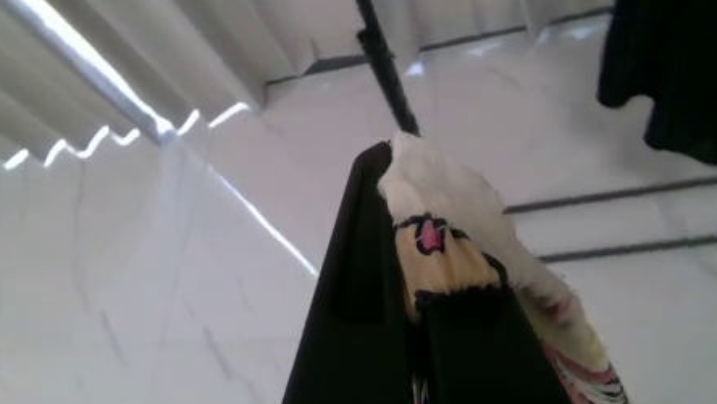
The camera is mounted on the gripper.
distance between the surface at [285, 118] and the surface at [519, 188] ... 0.81 m
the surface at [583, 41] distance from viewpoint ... 1.52 m
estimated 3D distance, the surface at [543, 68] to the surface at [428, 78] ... 0.34 m
